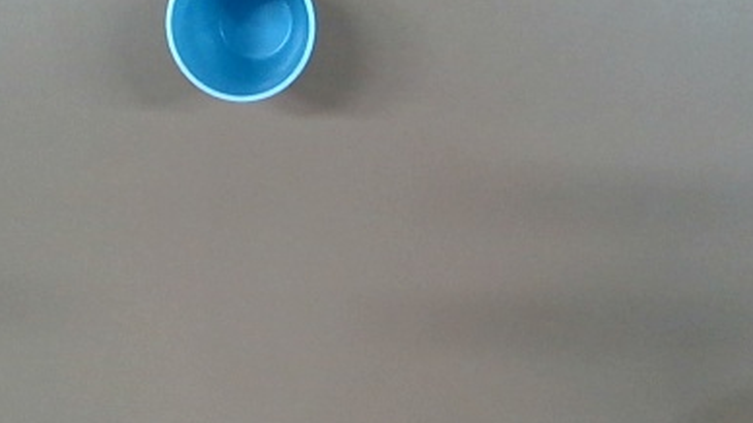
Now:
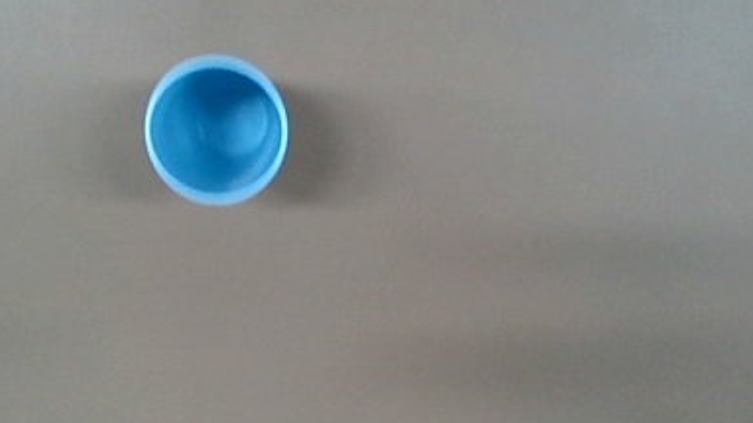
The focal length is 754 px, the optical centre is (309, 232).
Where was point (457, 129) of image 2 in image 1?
[490, 31]
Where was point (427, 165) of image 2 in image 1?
[459, 71]
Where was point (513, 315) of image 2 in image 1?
[543, 228]
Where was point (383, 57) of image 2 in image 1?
out of view
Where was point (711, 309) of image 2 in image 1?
[749, 224]
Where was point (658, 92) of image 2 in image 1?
out of view
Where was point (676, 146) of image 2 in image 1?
[721, 51]
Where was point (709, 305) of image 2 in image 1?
[747, 219]
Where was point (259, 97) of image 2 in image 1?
out of view
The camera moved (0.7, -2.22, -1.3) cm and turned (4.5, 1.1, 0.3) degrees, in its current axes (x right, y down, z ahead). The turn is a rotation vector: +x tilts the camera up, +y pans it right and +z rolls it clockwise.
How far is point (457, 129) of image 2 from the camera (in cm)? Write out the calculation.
Same point in image 1: (490, 31)
Lens distortion: small
Corrected for the turn = (490, 31) rotated by (-4.5, -1.1, -0.3) degrees = (471, 93)
Parallax in y = 93 - 129 = -36 px
Pixels from centre = 93 - 232 = -139 px
Depth = (focal length · move down - pixels from centre · move ahead) / parallax = (754 · (-2.22) - (-139) · (-1.3)) / (-36) = (-1673.88 - 180.7) / (-36) = -1854.58 / (-36) = 51.5 cm
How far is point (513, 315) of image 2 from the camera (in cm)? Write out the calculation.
Same point in image 1: (543, 228)
Lens distortion: small
Corrected for the turn = (543, 228) rotated by (-4.5, -1.1, -0.3) degrees = (528, 286)
Parallax in y = 286 - 315 = -29 px
Pixels from centre = 286 - 232 = 54 px
Depth = (focal length · move down - pixels from centre · move ahead) / parallax = (754 · (-2.22) - 54 · (-1.3)) / (-29) = (-1673.88 - (-70.2)) / (-29) = -1603.68 / (-29) = 55.3 cm
